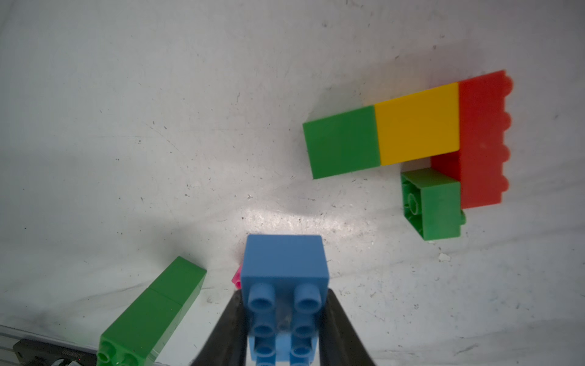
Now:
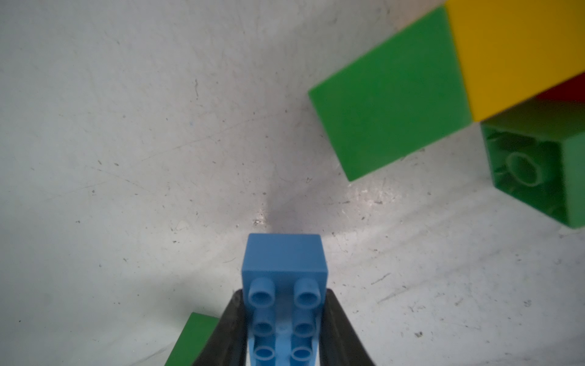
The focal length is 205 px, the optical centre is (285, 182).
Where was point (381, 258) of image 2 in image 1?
[327, 247]
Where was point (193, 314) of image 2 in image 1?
[178, 258]
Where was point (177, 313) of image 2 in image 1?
[166, 253]
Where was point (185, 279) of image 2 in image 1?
[183, 227]
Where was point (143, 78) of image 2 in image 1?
[205, 80]
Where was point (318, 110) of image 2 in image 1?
[305, 135]
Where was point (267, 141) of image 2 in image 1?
[272, 144]
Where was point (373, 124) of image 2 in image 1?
[332, 151]
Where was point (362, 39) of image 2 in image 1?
[342, 103]
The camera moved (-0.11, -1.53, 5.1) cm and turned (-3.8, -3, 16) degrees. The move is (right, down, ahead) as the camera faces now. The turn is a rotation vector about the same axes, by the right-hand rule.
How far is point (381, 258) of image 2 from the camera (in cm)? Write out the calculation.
Same point in image 1: (327, 247)
Lens distortion: small
Without the rotation = (327, 247) rotated by (3.8, 3, -16) degrees = (352, 218)
Shift in y = 218 - 258 = -40 px
Pixels from centre = 218 - 182 = 36 px
Depth = (focal length * move down - pixels from centre * move ahead) / shift = (205 * (-1.53) - 36 * 5.1) / (-40) = (-313.65 - 183.6) / (-40) = -497.25 / (-40) = 12.4 cm
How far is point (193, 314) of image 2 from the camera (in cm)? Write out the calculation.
Same point in image 1: (178, 258)
Lens distortion: small, but non-square pixels can throw off triangulation
Depth by eye ≈ 15.6 cm
